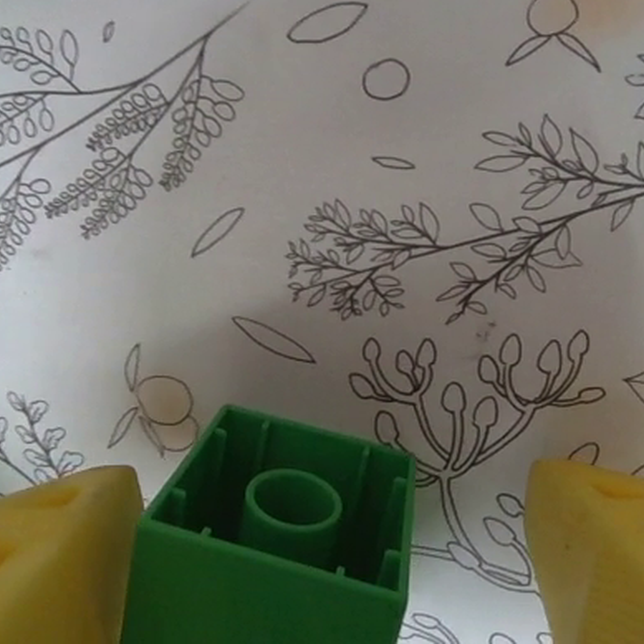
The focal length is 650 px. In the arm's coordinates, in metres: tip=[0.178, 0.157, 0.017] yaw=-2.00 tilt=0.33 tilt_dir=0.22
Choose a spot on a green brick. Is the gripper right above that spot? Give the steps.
Green brick: at (273, 540)
Where the gripper would land: (335, 492)
Gap right in the image ≈ -0.004 m
Gap up in the image ≈ 0.004 m
Image right, in the arm's axes = (cos(yaw), sin(yaw)) = (cos(-2.00), sin(-2.00)) = (-0.416, -0.909)
Image up, in the arm's axes = (-sin(yaw), cos(yaw)) = (0.909, -0.416)
Move = gap right × image right + gap up × image up = -0.004 × (-0.416, -0.909) + 0.004 × (0.909, -0.416) = (0.005, 0.002) m
New position = tip + move = (0.178, 0.157) + (0.005, 0.002) = (0.183, 0.159) m
Distance to move = √(0.005² + 0.002²) = 0.005 m
Lined up (within 0.02 m)? 0.005 < 0.02, so yes
